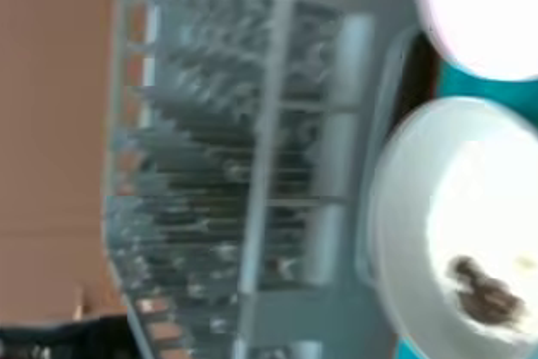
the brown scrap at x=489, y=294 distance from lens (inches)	10.1
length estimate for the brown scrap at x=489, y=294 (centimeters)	3.9
